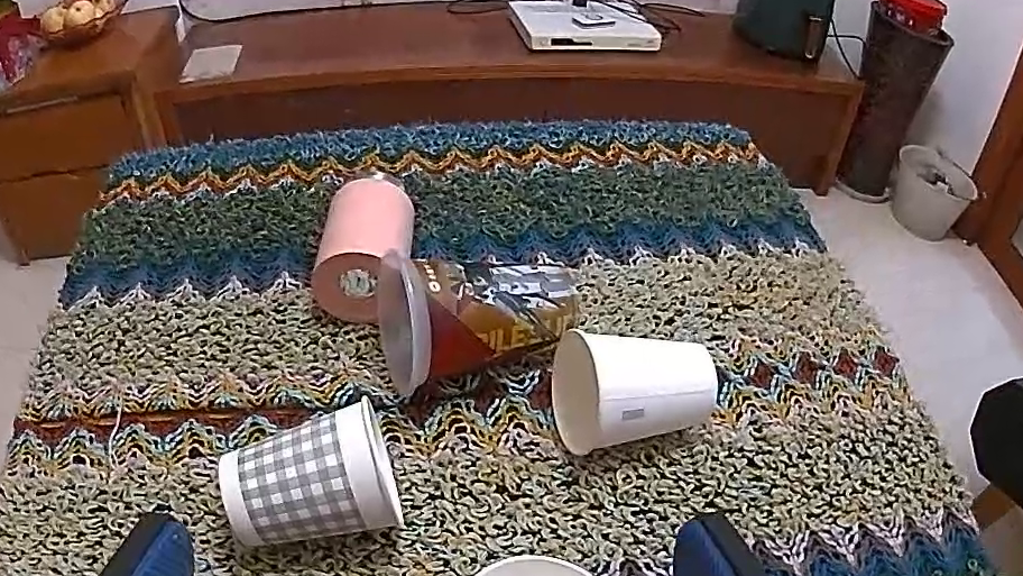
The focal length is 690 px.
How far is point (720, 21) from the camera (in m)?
1.624
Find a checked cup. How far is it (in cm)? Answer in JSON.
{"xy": [310, 491], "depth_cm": 32.6}
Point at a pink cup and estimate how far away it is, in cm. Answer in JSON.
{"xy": [363, 249], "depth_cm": 43.7}
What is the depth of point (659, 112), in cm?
146.7
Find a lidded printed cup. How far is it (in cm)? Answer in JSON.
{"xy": [476, 328], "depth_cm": 39.6}
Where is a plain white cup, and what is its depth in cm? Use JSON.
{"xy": [633, 390], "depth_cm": 36.3}
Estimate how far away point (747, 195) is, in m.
0.577
